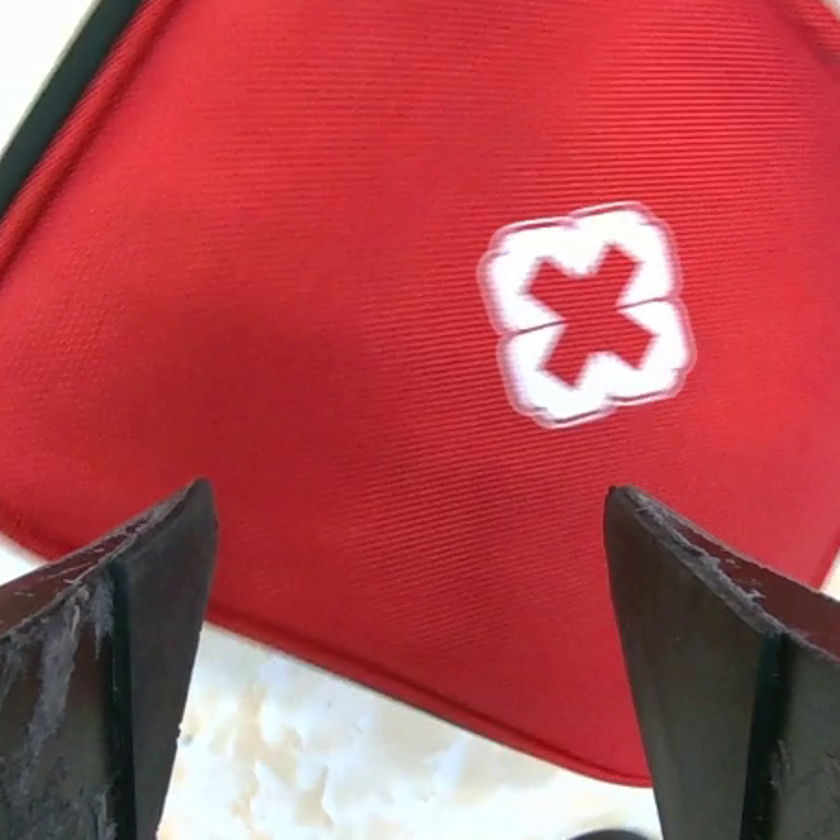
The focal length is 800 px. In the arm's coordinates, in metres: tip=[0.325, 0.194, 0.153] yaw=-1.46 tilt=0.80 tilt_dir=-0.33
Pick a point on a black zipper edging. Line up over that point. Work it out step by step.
Black zipper edging: pixel (17, 167)
Going straight down, the gripper lands at: (340, 465)
Error right in the picture: about -0.063 m
Error up in the picture: about 0.063 m
Picture right, in the arm's axes = (cos(yaw), sin(yaw)) = (cos(-1.46), sin(-1.46)) = (0.111, -0.994)
Picture up, in the arm's axes = (-sin(yaw), cos(yaw)) = (0.994, 0.111)
Move = error right * picture right + error up * picture up = -0.063 * (0.111, -0.994) + 0.063 * (0.994, 0.111) = (0.056, 0.070) m
Target = tip + move = (0.325, 0.194) + (0.056, 0.070) = (0.381, 0.264) m
Length of the move = sqrt(0.056^2 + 0.070^2) = 0.090 m
Already lined up (within 0.02 m)? 0.090 >= 0.02, so no
